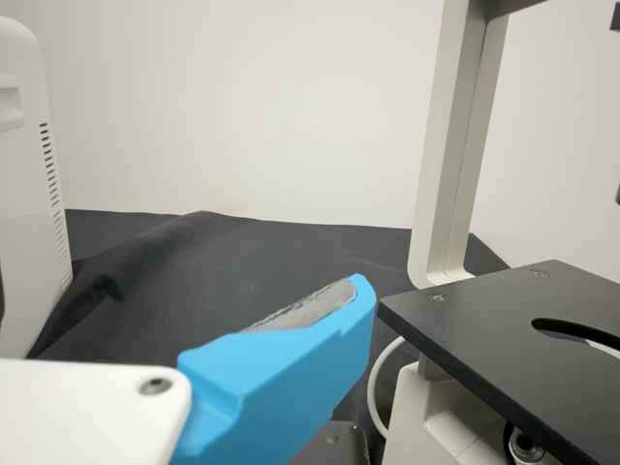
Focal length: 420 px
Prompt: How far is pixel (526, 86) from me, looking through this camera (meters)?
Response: 0.944 metres

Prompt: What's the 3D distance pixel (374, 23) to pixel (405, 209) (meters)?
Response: 0.443 metres

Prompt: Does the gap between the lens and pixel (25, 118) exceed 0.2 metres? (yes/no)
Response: yes

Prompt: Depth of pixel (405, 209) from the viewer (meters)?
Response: 1.089 metres

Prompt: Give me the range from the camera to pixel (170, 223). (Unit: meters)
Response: 0.920 metres

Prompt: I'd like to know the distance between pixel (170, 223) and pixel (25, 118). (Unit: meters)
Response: 0.452 metres

